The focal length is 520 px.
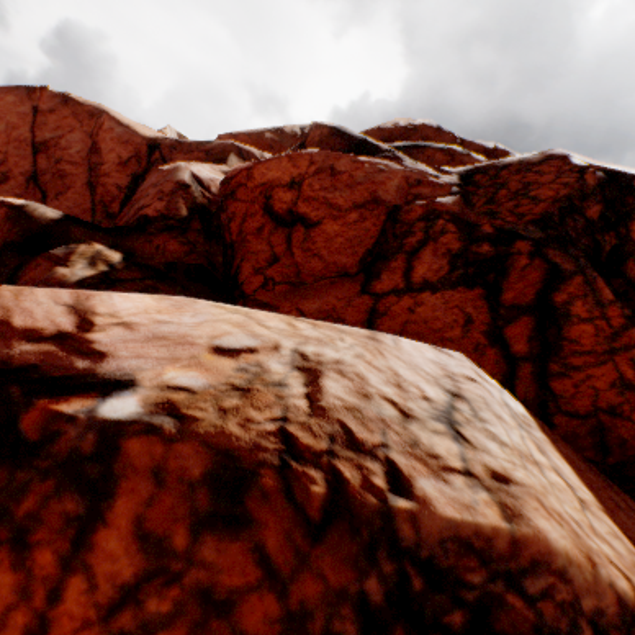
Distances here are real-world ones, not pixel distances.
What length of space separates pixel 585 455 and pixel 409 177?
8246mm

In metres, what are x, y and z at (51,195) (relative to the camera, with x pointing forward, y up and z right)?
(25.27, 6.27, -13.64)

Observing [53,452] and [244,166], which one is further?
[244,166]

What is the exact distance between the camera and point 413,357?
23.9ft

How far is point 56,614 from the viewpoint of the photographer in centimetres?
377

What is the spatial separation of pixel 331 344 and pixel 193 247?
11173mm

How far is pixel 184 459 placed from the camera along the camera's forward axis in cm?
403

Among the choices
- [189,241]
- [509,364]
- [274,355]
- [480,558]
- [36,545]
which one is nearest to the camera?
[36,545]

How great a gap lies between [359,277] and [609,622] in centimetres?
971

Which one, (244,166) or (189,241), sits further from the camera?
(189,241)

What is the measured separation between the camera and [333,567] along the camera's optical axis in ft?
12.8

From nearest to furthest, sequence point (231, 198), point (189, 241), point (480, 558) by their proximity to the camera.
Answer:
point (480, 558), point (231, 198), point (189, 241)

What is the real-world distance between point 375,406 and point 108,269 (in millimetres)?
10914

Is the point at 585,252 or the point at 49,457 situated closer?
the point at 49,457

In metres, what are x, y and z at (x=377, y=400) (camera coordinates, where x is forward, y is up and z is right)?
(5.79, -0.89, 0.62)

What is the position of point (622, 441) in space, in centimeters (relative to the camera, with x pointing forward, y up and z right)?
(1277, -276, 675)

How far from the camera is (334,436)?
4.83 meters

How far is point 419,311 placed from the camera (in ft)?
43.6

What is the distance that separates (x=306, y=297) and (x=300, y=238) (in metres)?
1.94

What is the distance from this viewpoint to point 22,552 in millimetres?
3954

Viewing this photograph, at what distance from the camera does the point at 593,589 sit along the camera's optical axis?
5155 millimetres

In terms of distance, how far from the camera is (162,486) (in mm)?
3990

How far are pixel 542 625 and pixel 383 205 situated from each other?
1186 centimetres
